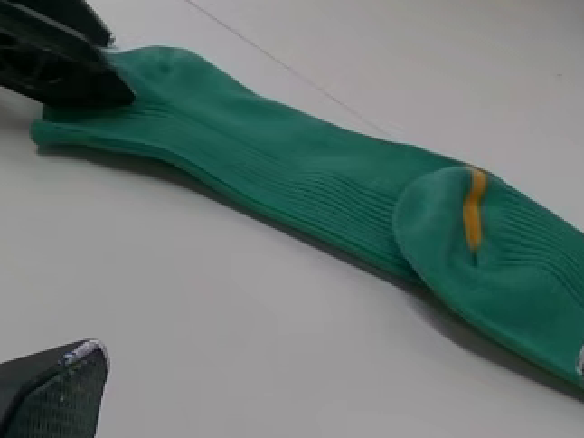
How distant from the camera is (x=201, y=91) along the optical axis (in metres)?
0.306

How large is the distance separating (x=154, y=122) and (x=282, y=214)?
66 mm

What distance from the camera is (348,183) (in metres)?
0.269

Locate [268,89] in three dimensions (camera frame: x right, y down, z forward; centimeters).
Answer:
(-1.1, -6.1, 35.0)

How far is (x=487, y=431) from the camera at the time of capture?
0.674 feet

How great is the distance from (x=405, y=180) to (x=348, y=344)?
78mm

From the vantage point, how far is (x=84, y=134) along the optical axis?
26.4 cm

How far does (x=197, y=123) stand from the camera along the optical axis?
0.944 ft

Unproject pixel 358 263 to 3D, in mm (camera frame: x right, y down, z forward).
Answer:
(24, 16, 257)

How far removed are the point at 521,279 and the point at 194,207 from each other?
0.117 meters

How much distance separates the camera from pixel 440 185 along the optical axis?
254 mm

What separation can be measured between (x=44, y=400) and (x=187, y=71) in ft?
0.815

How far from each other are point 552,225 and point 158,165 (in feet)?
0.484

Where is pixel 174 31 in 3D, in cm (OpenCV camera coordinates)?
(-6.1, -9.6, 38.0)

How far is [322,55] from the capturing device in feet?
1.295

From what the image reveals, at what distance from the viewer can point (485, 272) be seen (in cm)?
24.1

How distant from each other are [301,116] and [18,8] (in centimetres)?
11.6

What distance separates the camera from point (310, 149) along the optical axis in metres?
0.290
